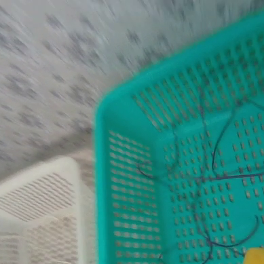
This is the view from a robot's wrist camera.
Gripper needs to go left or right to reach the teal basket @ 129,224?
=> right
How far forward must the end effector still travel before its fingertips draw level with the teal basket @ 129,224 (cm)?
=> 17.6
